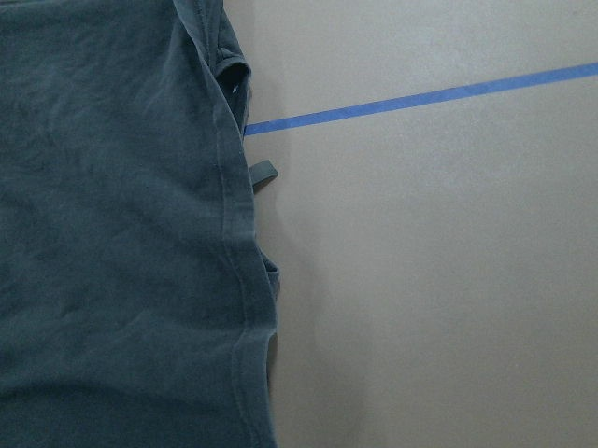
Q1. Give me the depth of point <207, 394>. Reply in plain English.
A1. The range from the camera to point <207, 394> is 26.9 cm.

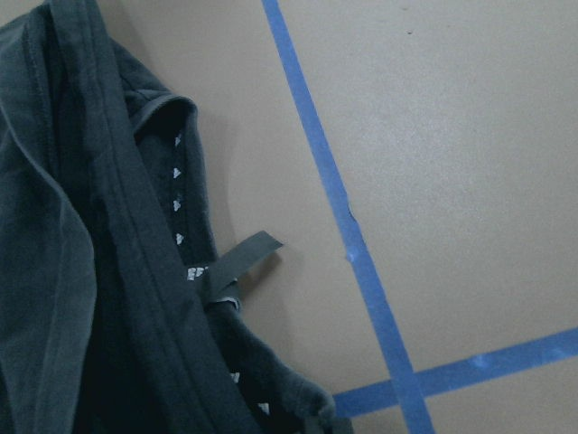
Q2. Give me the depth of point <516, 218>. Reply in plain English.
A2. The range from the camera to point <516, 218> is 19.4 cm.

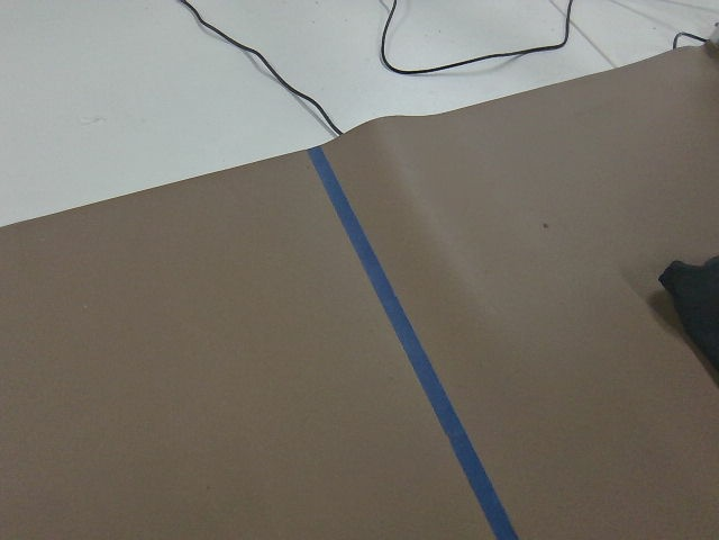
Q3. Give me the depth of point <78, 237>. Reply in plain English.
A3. The range from the camera to point <78, 237> is 32.1 cm.

